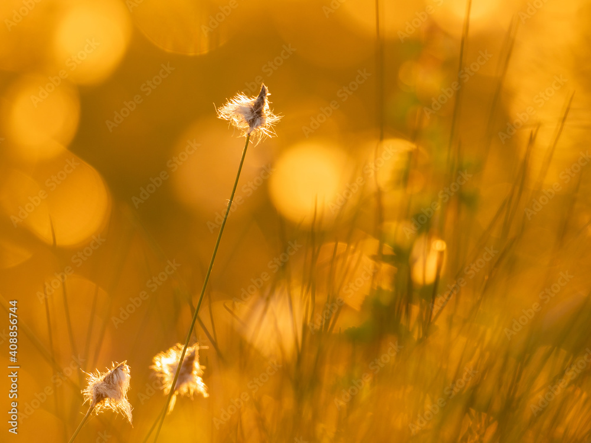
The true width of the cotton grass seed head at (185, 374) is 0.9 in.
